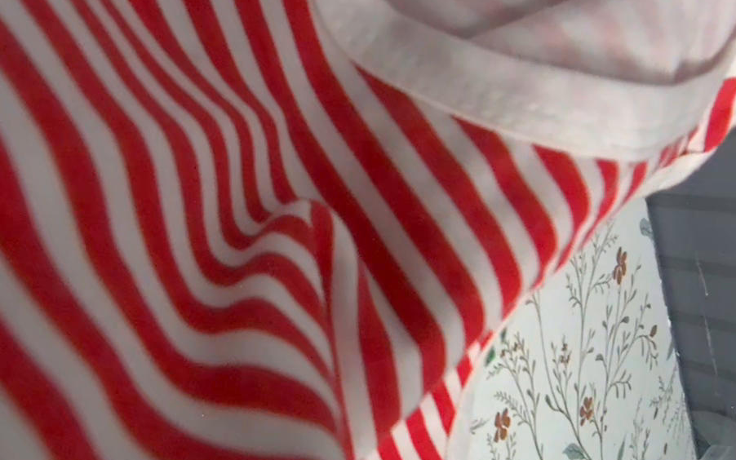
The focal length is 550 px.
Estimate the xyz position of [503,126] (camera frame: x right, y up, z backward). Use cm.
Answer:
(2.3, 1.8, -10.9)

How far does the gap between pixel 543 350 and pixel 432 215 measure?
20.0 cm

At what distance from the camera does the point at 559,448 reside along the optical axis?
1.025 ft

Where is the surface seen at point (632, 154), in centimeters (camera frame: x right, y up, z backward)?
(5.2, 1.5, -12.8)

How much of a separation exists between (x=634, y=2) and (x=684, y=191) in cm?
31.7

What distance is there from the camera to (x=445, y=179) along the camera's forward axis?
0.343 feet

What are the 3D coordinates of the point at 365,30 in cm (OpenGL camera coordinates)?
(-0.1, 3.5, -10.4)

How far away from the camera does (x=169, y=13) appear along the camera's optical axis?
3.17 inches

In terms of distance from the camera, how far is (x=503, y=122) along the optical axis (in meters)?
0.109

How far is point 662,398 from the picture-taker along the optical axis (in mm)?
429

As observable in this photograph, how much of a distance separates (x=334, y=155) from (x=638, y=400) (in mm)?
356

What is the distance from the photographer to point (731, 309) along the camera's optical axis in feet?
1.495

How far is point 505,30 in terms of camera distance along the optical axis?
112 millimetres

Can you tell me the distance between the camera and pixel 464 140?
0.350ft

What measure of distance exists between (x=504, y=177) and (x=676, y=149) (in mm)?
54

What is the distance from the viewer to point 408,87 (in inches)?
4.09

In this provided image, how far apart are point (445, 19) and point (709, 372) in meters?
0.493
